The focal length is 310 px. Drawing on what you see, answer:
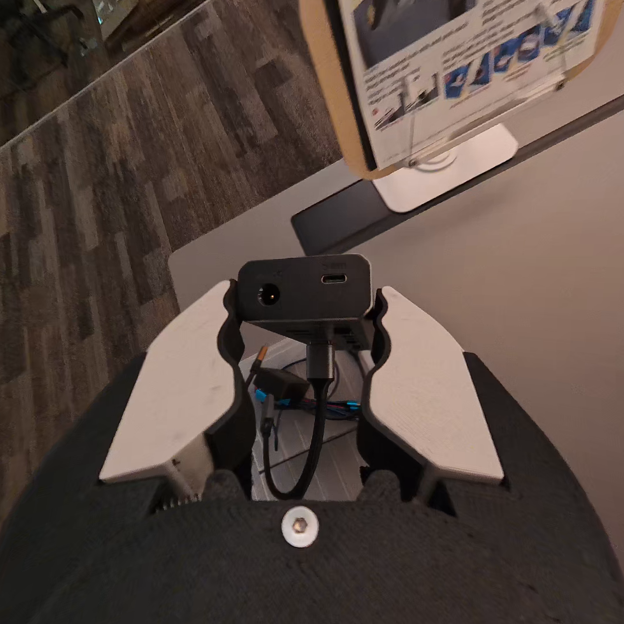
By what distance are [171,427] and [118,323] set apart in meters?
1.789

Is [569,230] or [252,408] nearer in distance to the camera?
[252,408]

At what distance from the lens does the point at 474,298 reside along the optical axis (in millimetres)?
479

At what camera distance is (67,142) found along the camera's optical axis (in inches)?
81.81

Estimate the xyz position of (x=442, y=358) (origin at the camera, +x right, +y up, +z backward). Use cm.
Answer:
(3.7, -1.3, -8.8)

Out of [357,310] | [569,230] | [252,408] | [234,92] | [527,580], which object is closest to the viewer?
[527,580]

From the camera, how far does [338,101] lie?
1.141 feet

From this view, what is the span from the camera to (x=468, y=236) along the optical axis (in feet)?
1.651

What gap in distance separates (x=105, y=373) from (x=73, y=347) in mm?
277

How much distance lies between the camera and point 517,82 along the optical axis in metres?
0.372

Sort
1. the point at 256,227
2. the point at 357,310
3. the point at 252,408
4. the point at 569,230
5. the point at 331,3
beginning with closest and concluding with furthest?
the point at 252,408
the point at 357,310
the point at 331,3
the point at 569,230
the point at 256,227

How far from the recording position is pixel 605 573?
4.9 cm

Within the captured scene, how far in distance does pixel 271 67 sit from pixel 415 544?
218.3 centimetres

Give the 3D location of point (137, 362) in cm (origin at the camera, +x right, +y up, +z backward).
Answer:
(-4.8, -1.4, -8.7)

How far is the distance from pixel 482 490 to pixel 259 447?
17.02 inches

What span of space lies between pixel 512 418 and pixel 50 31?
156.44 inches

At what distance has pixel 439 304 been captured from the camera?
0.491 m

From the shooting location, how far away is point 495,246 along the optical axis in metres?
0.488

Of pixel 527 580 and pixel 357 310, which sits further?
pixel 357 310

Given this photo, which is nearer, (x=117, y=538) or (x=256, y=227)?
(x=117, y=538)

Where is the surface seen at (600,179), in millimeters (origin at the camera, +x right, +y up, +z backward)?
(435, 200, -471)

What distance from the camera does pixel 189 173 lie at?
1695 mm

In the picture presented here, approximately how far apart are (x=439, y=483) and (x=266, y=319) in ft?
0.245
